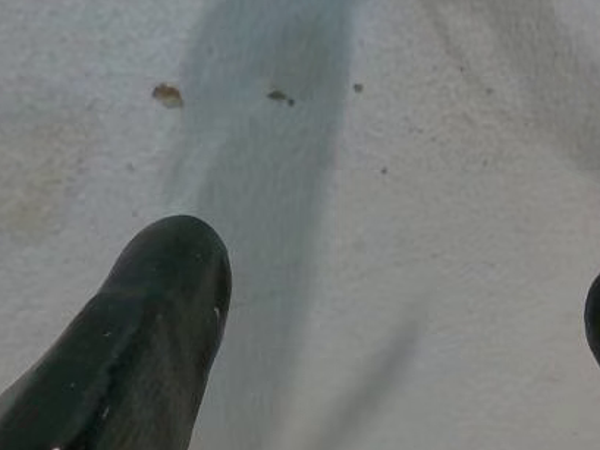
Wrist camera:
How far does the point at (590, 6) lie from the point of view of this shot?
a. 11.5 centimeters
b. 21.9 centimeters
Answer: b
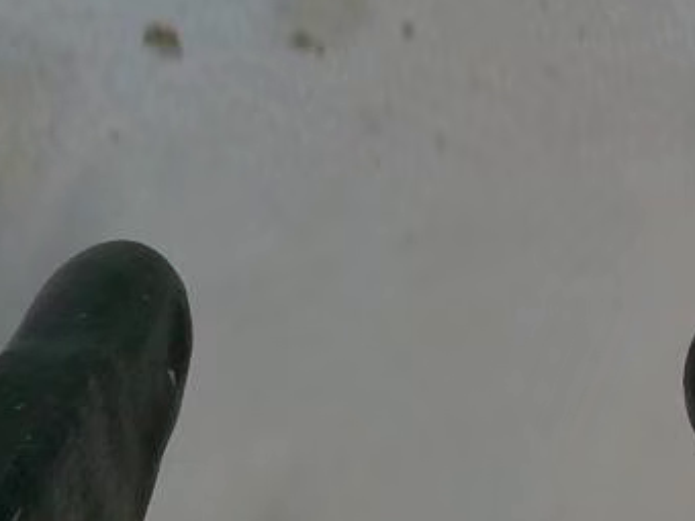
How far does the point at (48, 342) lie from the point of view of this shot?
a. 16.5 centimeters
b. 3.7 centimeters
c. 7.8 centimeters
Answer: c
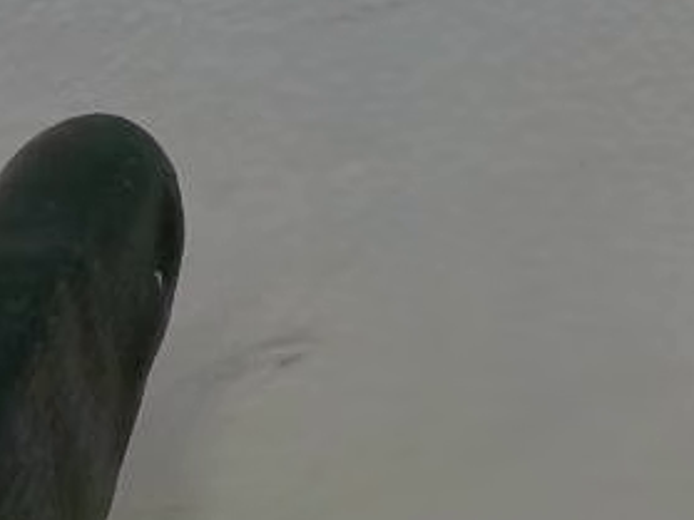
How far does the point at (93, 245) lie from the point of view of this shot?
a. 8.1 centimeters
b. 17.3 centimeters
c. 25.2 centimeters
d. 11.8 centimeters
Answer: a
